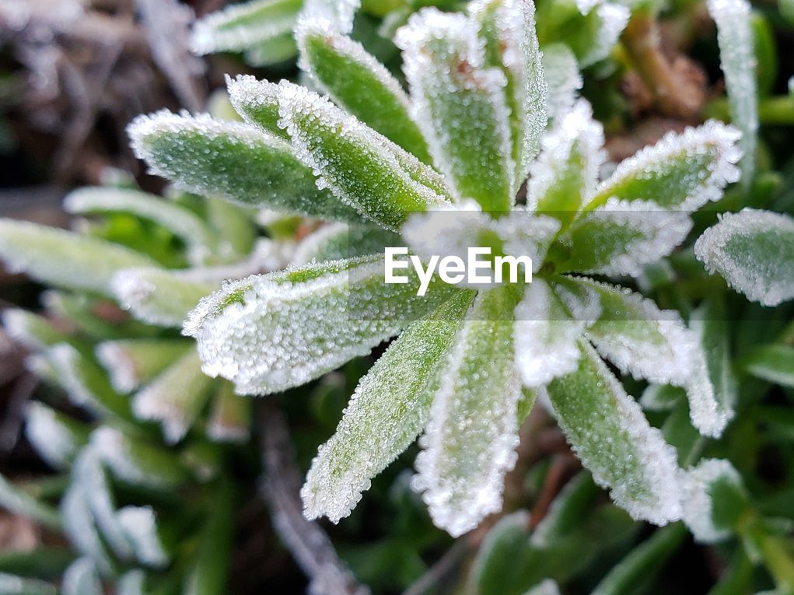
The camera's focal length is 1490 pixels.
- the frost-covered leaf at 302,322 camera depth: 110 mm
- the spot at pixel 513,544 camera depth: 152 mm
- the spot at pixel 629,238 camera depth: 111 mm
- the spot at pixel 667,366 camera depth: 108 mm
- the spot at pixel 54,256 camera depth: 162 mm
